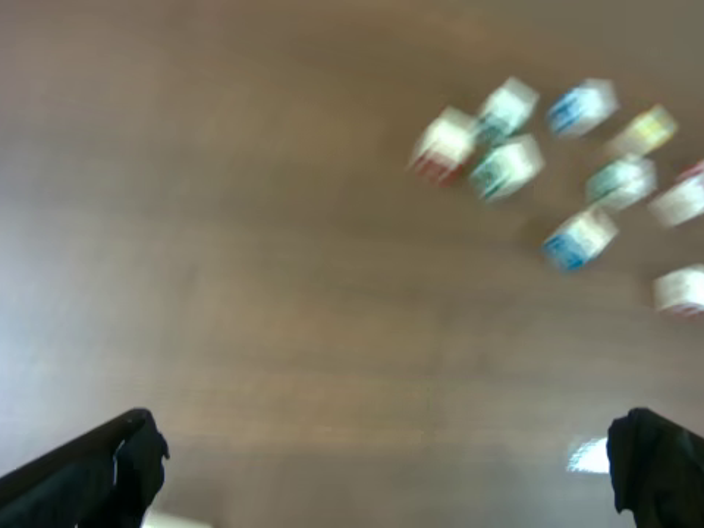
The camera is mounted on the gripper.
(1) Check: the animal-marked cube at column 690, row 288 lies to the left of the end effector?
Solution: no
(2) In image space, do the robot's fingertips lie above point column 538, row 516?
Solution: yes
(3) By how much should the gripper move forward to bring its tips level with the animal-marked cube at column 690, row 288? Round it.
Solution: about 27 cm
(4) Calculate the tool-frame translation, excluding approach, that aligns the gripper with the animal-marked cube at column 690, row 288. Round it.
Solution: 24 cm right / 12 cm down
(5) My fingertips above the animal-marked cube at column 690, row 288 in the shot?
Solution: no
